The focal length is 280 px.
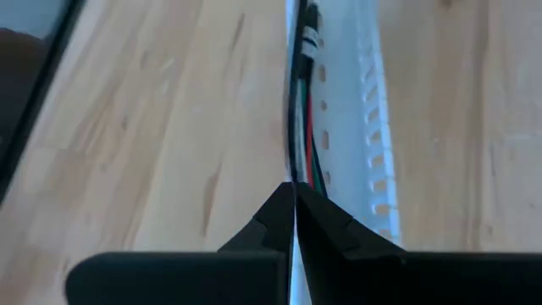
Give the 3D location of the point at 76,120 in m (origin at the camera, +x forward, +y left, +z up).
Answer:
(0.196, 0.138, 0.022)

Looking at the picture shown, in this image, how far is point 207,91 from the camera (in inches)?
7.78

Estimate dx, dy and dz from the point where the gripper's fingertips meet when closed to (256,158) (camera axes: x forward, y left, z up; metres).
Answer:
(0.075, 0.019, 0.014)

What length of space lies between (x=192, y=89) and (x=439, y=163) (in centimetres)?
17.5

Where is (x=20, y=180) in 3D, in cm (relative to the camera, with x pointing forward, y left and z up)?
(18.7, 17.0, -2.0)

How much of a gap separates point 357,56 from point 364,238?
0.539ft

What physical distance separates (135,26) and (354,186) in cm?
20.3

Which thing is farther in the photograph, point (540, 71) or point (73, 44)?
point (73, 44)

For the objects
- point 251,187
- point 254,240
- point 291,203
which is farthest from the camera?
point 251,187

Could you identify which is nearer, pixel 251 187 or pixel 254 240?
pixel 254 240

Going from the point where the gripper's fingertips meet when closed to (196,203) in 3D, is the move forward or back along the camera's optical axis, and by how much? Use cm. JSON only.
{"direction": "forward", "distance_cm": 6.9}

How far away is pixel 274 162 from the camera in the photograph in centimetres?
18.3

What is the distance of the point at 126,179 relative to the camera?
18.4 cm

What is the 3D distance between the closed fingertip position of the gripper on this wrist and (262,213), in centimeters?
3.4

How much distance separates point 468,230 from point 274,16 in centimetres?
19.7

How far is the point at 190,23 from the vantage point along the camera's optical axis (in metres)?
0.213

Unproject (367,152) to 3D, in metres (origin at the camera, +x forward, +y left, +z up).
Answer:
(0.180, -0.065, 0.000)

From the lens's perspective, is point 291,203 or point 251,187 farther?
point 251,187

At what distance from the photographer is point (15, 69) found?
20.7cm

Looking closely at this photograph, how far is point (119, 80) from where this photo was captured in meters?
0.203

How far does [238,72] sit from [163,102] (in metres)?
0.058

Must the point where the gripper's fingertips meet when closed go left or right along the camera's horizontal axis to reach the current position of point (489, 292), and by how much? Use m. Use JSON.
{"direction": "right", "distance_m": 0.019}

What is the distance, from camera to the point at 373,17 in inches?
8.11

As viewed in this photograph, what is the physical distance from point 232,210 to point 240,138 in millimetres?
48

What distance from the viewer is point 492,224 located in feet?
0.548

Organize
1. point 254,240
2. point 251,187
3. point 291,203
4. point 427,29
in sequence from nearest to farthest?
point 254,240 → point 291,203 → point 251,187 → point 427,29

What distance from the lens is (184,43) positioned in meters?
0.208
